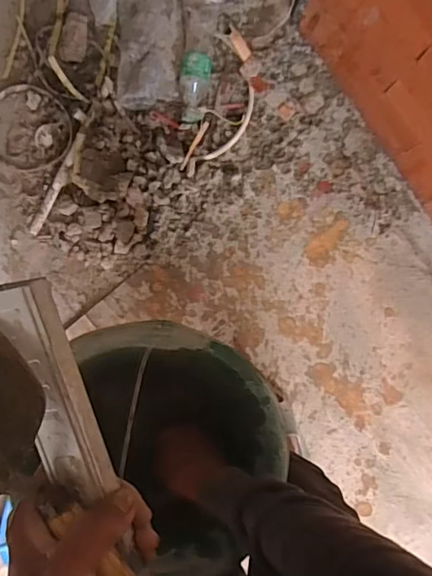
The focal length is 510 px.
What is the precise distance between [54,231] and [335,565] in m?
0.928

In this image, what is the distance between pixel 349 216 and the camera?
115.3 cm

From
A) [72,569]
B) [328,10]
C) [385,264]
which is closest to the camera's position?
[72,569]

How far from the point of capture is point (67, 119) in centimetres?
110.6

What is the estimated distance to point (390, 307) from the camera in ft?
3.789

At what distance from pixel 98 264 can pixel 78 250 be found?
0.051 metres

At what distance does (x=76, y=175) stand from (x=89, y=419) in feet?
2.867

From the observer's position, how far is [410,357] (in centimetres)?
115.6

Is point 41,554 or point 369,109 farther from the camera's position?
point 369,109

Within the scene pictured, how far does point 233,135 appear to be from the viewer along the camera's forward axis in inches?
44.65

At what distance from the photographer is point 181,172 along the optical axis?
3.633 ft

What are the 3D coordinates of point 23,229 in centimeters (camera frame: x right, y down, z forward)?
(-41.4, -12.2, 109.2)

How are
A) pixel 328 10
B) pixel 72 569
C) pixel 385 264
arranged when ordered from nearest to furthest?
pixel 72 569
pixel 328 10
pixel 385 264

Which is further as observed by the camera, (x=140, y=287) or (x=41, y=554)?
(x=140, y=287)

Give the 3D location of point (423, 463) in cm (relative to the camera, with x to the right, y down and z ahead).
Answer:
(46.7, 39.9, 114.1)

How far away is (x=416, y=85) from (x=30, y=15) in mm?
763

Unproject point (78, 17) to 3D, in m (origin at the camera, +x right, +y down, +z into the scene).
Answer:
(-0.282, -0.535, 1.108)

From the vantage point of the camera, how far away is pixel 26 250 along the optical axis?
1.098 meters

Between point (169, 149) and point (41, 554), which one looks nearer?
point (41, 554)

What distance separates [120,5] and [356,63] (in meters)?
0.475

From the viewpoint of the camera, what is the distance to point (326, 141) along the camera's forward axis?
1167 mm

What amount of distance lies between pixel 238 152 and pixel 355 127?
10.01 inches

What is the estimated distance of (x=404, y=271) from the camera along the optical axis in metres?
1.160
